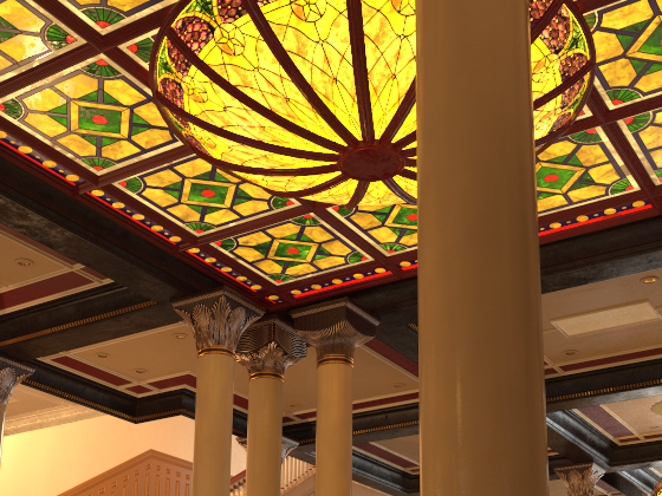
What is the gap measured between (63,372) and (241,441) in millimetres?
2875

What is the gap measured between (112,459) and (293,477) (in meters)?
3.92

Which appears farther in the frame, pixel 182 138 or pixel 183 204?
pixel 183 204

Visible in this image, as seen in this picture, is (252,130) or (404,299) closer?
(252,130)

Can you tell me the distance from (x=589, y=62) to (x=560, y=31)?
0.48m

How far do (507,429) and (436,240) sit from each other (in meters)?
0.59

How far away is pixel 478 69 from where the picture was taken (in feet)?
10.2

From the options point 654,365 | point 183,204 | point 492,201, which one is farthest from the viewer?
point 654,365

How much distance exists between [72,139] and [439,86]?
5424 mm

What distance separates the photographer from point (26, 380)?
1235cm

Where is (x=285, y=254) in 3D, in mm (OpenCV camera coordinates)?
(-432, 70, 9795)

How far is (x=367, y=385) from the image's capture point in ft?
43.7

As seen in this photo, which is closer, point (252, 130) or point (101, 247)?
point (252, 130)

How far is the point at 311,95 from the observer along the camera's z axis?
21.8 ft

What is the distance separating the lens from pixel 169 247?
9.61 metres

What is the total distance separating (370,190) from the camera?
7.65 metres

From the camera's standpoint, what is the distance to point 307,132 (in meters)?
6.95

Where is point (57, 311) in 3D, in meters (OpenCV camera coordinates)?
(-2.85, 0.66, 10.85)

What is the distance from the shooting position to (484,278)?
111 inches

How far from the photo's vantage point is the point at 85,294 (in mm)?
10577

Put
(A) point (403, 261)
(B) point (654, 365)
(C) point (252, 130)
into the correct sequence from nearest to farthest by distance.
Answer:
1. (C) point (252, 130)
2. (A) point (403, 261)
3. (B) point (654, 365)

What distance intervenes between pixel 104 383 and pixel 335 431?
4583mm

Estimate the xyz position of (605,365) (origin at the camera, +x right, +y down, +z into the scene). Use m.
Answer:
(3.39, 1.42, 12.58)
